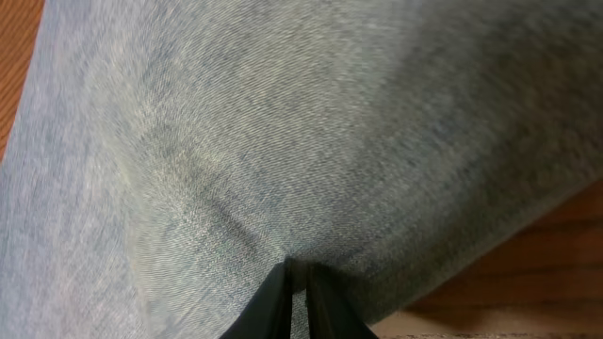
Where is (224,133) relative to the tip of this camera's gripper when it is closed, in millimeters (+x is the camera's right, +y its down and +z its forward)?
(-25, -47, 8)

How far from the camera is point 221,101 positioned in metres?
0.102

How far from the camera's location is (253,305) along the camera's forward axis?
0.066 m

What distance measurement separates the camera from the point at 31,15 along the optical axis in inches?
5.62

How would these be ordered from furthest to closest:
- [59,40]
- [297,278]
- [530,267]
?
[59,40], [297,278], [530,267]

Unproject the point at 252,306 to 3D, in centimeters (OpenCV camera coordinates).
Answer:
(-1.0, 3.0, 6.5)

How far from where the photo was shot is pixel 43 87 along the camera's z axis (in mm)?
154

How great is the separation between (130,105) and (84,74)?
0.035 m

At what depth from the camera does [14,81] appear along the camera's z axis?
0.164 m

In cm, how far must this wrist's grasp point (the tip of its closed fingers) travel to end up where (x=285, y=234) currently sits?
1.5

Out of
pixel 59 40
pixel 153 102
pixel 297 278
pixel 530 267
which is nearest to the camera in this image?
pixel 530 267

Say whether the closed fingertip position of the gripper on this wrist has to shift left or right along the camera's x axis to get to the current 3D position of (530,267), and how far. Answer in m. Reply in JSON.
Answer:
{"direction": "right", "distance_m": 0.054}

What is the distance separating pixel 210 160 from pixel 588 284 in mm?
106

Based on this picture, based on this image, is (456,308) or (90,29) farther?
(90,29)

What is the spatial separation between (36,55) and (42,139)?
0.144 ft

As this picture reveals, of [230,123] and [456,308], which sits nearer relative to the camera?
[456,308]

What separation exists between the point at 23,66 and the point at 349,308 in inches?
7.74

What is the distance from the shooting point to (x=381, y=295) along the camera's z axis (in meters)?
0.085

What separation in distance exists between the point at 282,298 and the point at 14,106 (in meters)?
0.195

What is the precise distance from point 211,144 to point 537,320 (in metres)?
0.103

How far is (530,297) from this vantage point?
0.234ft

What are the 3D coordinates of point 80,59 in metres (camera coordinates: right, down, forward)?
(-0.098, -0.049, 0.136)

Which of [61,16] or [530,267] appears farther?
[61,16]

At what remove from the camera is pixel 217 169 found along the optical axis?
0.349 feet

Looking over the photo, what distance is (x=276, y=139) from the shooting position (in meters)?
0.095

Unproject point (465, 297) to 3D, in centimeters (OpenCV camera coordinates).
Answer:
(4.3, 3.3, 7.8)

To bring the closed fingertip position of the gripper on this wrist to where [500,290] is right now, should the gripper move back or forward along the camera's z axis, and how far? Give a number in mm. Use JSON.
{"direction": "back", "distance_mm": 21}
